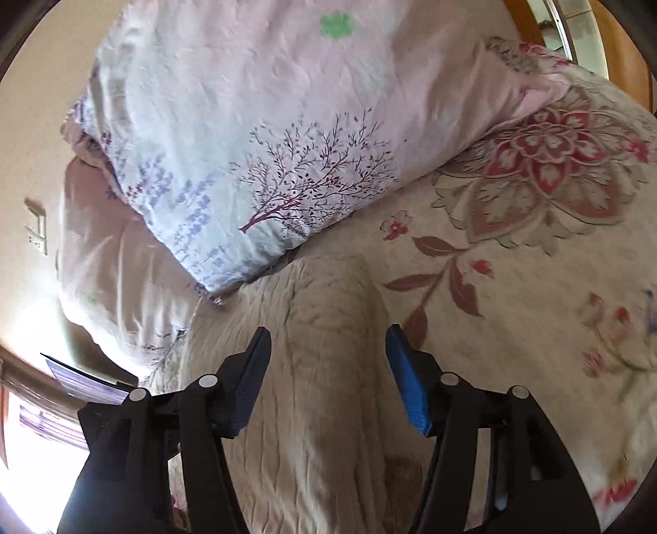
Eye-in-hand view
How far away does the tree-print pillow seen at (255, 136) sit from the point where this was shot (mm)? 155
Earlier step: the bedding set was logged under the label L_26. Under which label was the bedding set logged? The bedding set was logged under the label L_26.
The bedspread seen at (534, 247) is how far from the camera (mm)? 109
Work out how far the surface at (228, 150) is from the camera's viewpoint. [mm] 165
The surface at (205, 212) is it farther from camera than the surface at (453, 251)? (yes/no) yes
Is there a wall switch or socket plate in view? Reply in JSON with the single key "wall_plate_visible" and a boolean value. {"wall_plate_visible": true}
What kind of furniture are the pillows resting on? A bed
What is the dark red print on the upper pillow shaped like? A branching tree
